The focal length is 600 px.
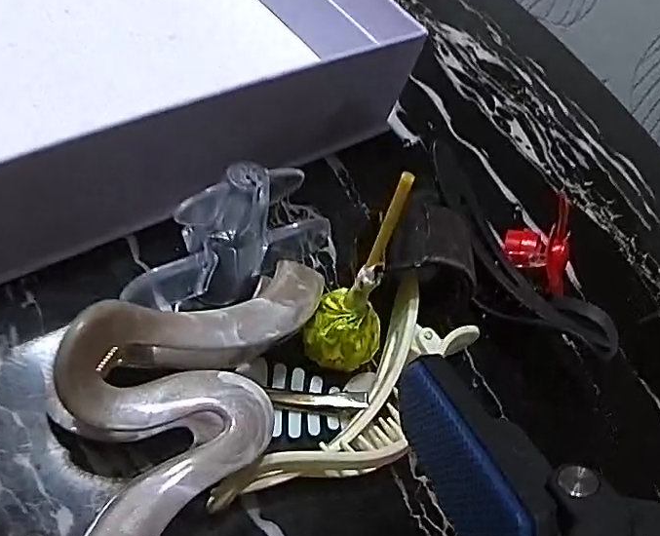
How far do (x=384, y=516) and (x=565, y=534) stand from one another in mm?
123

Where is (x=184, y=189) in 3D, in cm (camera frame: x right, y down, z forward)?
(-5.2, -2.8, 21.1)

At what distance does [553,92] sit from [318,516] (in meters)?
0.302

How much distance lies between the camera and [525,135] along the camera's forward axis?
0.324 m

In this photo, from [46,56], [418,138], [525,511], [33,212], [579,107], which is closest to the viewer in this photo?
[525,511]

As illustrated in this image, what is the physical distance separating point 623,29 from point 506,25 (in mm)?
165

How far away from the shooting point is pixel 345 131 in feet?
0.851

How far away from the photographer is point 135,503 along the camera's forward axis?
133mm

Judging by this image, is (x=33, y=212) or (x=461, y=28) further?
(x=461, y=28)

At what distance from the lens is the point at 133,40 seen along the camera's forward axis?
26.2 cm

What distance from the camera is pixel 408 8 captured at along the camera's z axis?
1.190ft

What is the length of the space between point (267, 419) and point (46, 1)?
0.240 metres

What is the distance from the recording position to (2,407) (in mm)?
162

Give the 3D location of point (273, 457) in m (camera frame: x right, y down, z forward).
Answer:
(-0.014, 0.054, 0.164)

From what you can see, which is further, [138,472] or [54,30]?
[54,30]

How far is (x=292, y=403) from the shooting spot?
0.634 feet

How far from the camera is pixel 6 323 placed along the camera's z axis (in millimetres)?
176

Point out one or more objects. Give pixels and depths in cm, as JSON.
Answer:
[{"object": "wavy pearl clip", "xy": [155, 416], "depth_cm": 14.8}]
